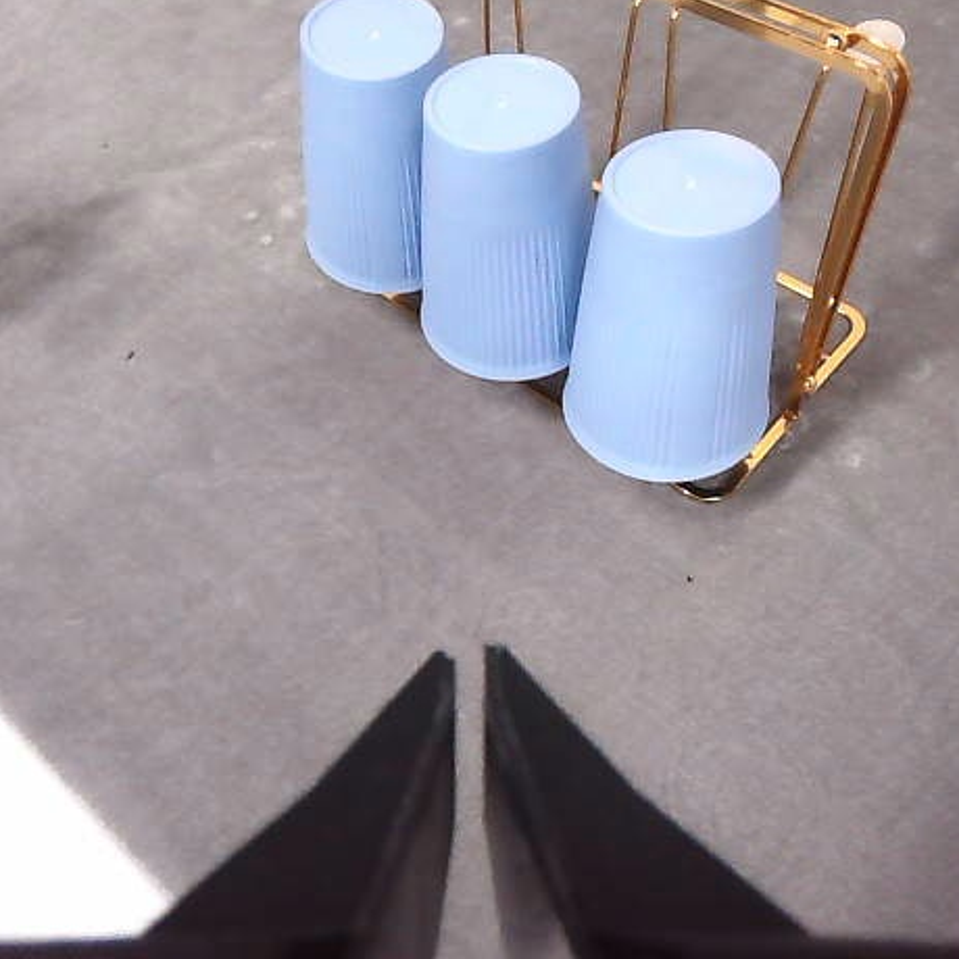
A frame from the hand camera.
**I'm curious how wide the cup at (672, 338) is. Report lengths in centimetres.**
That'd be about 6.3 centimetres.

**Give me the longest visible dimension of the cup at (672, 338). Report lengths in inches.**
It measures roughly 4.9 inches.

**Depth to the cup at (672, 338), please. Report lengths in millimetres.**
That's 306 millimetres.

